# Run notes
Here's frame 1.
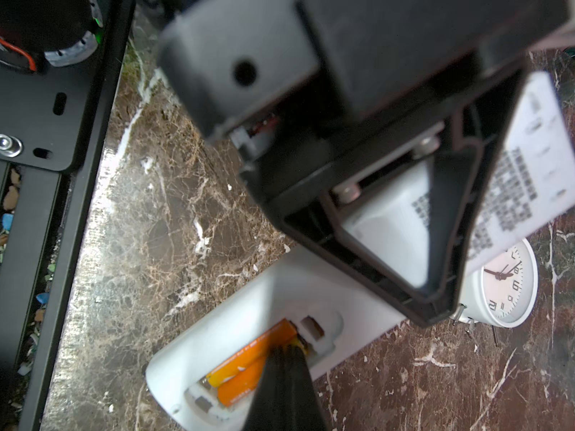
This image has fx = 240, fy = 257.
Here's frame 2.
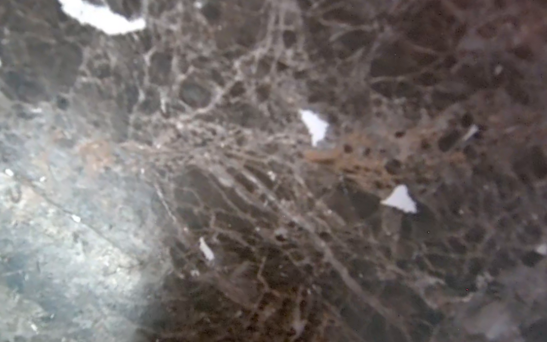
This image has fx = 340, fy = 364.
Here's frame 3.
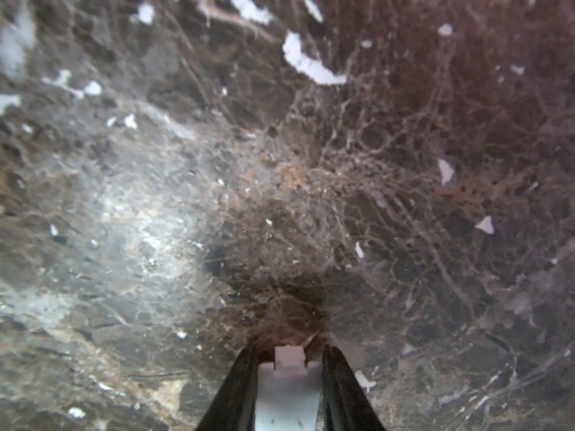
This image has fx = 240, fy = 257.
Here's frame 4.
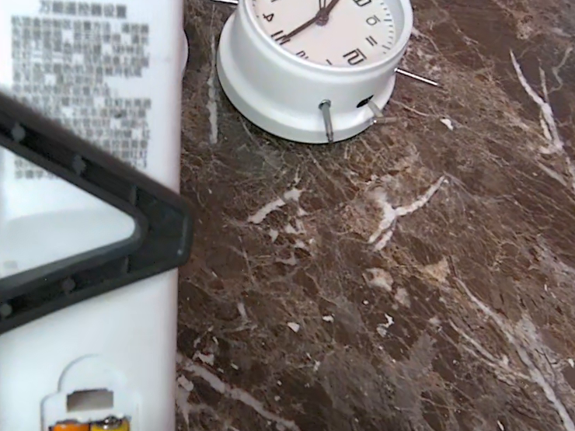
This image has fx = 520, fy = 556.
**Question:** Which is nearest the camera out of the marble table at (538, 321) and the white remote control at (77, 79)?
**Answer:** The white remote control.

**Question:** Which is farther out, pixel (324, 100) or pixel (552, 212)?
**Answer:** Pixel (552, 212).

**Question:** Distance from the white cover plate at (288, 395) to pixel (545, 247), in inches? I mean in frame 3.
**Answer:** 4.7 inches.

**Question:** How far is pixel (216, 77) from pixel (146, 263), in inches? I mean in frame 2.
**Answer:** 1.9 inches.

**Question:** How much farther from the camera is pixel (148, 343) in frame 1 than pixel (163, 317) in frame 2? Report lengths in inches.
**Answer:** 4.0 inches.

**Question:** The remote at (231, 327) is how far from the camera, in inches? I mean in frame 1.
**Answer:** 3.6 inches.

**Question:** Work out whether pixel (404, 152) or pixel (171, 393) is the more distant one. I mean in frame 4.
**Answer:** Pixel (404, 152).

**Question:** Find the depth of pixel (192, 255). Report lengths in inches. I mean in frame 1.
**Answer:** 8.1 inches.

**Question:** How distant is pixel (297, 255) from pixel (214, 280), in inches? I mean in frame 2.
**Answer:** 0.9 inches.

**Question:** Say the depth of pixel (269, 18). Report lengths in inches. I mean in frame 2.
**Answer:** 3.3 inches.

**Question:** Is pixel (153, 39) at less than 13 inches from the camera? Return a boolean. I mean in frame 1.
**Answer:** True

